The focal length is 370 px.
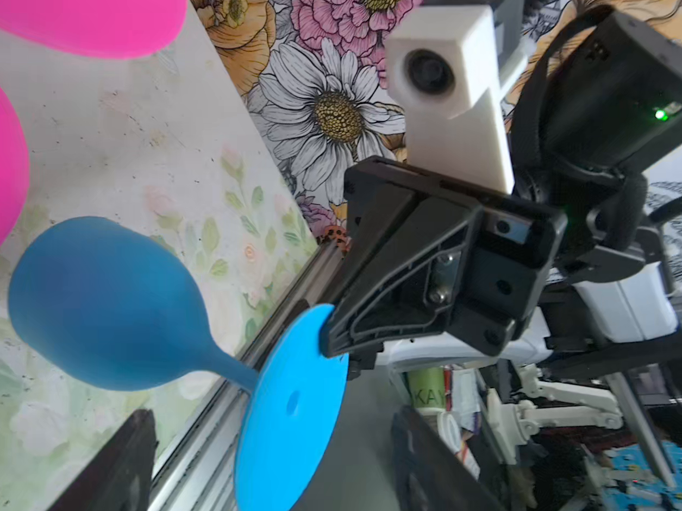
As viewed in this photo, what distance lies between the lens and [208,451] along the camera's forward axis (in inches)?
15.69

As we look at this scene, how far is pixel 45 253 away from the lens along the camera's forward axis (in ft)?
0.552

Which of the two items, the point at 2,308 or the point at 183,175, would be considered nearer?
the point at 2,308

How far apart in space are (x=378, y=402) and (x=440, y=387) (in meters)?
0.193

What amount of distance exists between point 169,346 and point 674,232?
76.5 centimetres

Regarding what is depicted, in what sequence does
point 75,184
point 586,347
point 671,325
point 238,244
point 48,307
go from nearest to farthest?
point 48,307
point 75,184
point 671,325
point 586,347
point 238,244

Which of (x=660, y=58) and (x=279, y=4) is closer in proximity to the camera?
(x=660, y=58)

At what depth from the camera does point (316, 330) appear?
143mm

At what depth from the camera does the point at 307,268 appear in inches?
26.82

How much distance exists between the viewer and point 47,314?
0.524ft

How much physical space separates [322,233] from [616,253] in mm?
602

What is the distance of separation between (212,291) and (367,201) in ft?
1.063

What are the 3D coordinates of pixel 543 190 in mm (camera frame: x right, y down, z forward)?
(116, -38, 241)

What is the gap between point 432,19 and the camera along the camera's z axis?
132 millimetres

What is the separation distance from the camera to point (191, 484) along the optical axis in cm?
37.0

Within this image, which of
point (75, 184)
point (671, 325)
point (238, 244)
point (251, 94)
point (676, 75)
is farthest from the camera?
point (251, 94)

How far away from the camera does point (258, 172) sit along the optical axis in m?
0.635

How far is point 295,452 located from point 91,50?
5.44 inches

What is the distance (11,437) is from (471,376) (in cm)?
93.5

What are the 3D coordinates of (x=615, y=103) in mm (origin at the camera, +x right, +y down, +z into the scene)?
(127, -69, 196)

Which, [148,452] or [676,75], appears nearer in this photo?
[148,452]

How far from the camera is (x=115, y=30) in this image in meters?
0.061

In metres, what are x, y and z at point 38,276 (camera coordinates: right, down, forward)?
(-0.155, 0.011, 0.164)
